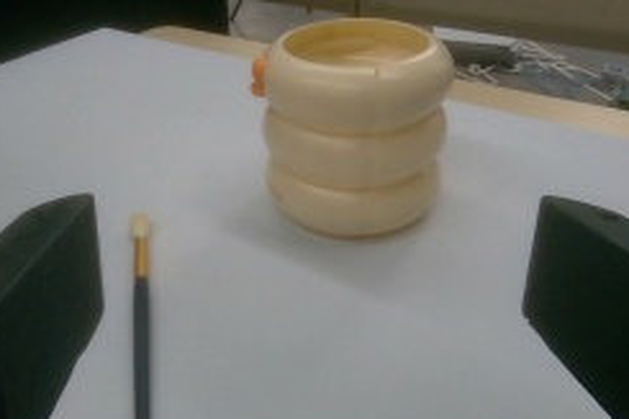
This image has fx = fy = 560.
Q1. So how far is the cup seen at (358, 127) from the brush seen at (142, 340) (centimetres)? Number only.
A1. 14.3

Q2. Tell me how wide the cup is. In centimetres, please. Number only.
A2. 9.5

